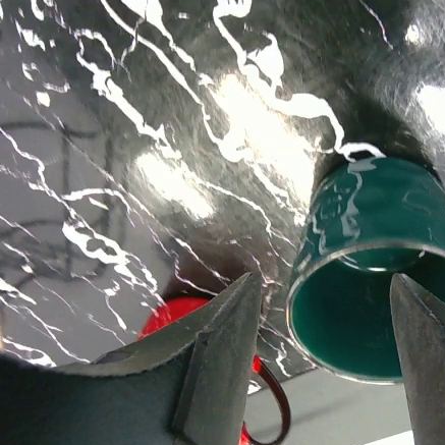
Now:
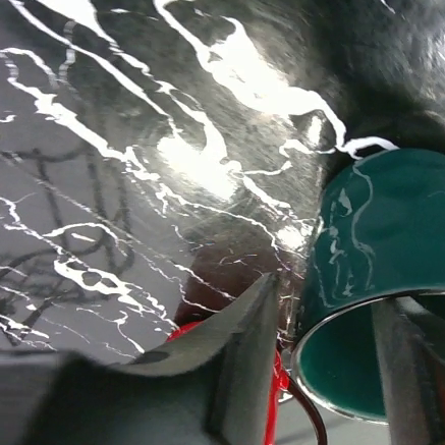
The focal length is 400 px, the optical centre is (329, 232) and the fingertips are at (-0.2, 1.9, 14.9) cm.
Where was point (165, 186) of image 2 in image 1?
[185, 165]
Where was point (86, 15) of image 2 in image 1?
[155, 17]
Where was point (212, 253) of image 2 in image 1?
[212, 231]
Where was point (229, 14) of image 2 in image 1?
[268, 31]
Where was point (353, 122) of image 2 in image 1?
[351, 130]
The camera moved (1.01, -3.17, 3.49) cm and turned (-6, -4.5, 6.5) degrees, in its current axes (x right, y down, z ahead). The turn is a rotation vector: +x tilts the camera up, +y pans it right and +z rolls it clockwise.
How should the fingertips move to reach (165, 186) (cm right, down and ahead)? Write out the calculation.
Match in image 1: (185, 165)
Lens distortion: small
Without the rotation = (185, 165) rotated by (6, 4.5, -6.5) degrees = (208, 138)
Shift in y = 138 − 186 = -48 px
Pixels from centre = 138 − 232 = -94 px
Depth = (focal length × move down − pixels from centre × move ahead) ÷ shift = (400 × (-3.17) − (-94) × 3.49) ÷ (-48) = (-1268 − (-328.06)) ÷ (-48) = -939.94 ÷ (-48) = 19.6 cm
Right of the camera = (x − centre x) × depth ÷ focal length = (165 − 329) × 19.6 ÷ 400 = -8.0 cm
Down from the camera = (y − centre y) × depth ÷ focal length = (186 − 232) × 19.6 ÷ 400 = -2.3 cm
Offset = (right, down, depth) − fingertips = (-8.0, -2.3, 19.6) − (-0.2, 1.9, 14.9) = (-7.8, -4.2, 4.7) cm
Would the fingertips close on that exact spot? no
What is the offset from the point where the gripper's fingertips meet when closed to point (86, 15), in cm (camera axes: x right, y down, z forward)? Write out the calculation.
Match in image 1: (155, 17)
Lens distortion: small
Without the rotation = (155, 17) rotated by (6, 4.5, -6.5) degrees = (156, -11)
Shift in x = 156 − 86 = 70 px
Pixels from centre = 156 − 329 = -173 px
Depth = (focal length × move right − pixels from centre × move ahead) ÷ shift = (400 × 1.01 − (-173) × 3.49) ÷ 70 = (404 − (-603.77)) ÷ 70 = 1007.77 ÷ 70 = 14.4 cm
Right of the camera ≈ -8.9 cm
Down from the camera ≈ -7.9 cm
Offset = (right, down, depth) − fingertips = (-8.9, -7.9, 14.4) − (-0.2, 1.9, 14.9) = (-8.7, -9.8, -0.5) cm
Would the fingertips close on that exact spot? no
